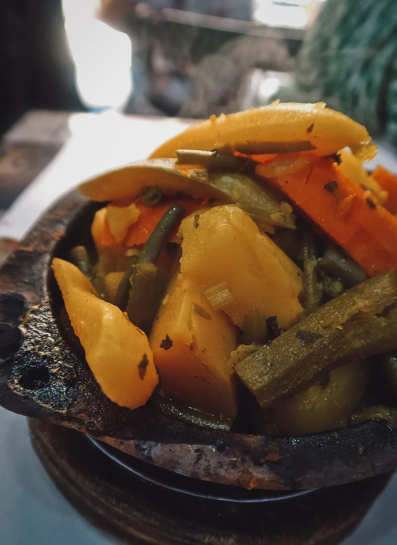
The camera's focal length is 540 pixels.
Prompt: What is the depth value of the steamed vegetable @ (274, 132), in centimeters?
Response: The distance between the lens and the steamed vegetable @ (274, 132) is 19.0 centimeters.

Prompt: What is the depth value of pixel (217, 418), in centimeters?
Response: The distance between the lens and pixel (217, 418) is 17.9 centimeters.

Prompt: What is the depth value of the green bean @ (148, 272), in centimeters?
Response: The distance between the lens and the green bean @ (148, 272) is 19.5 centimeters.

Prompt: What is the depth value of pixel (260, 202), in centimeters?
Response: The distance between the lens and pixel (260, 202) is 19.3 centimeters.

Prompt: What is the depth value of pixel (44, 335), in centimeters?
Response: The distance between the lens and pixel (44, 335) is 18.8 centimeters.

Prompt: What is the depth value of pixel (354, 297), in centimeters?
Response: The distance between the lens and pixel (354, 297) is 18.6 centimeters.

